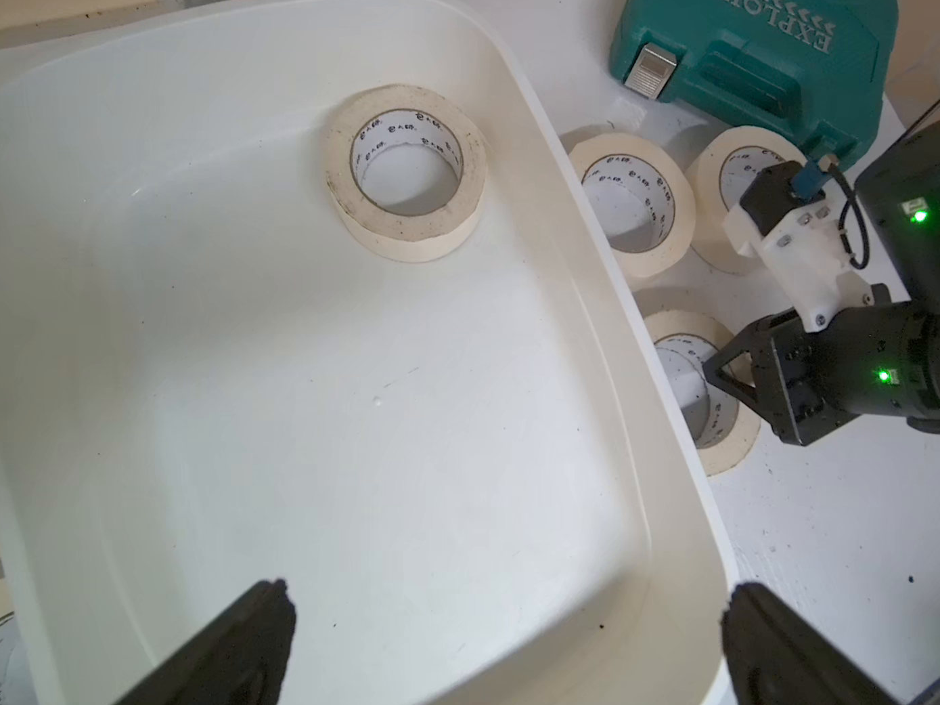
Operator: Is the strip of image to the left of the teal case at <776, 24> wider than the strip to its right?
Robot: Yes.
Operator: Is the pixel column number of the teal case at <776, 24> lower than that of the image's centre column?
Robot: No.
